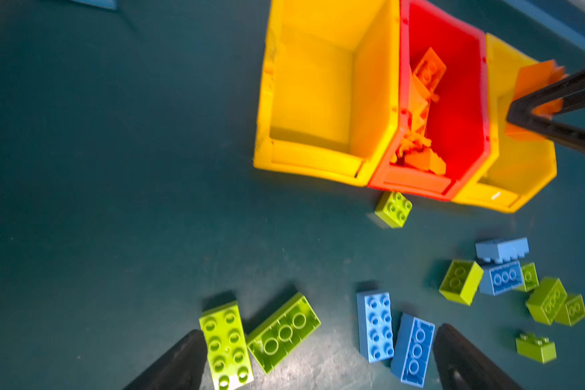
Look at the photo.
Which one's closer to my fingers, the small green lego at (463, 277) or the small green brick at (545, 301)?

The small green lego

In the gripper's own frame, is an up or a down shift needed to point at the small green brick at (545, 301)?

Down

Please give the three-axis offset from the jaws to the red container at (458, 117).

Right by 16.7 centimetres, up by 5.5 centimetres and forward by 21.2 centimetres

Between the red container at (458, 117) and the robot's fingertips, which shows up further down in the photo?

The robot's fingertips

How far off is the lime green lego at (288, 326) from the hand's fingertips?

13.2 centimetres

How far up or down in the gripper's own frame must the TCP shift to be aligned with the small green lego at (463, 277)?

Down by 11.8 centimetres

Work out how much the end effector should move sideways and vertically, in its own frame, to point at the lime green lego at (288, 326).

Left by 2.5 centimetres and down by 10.2 centimetres

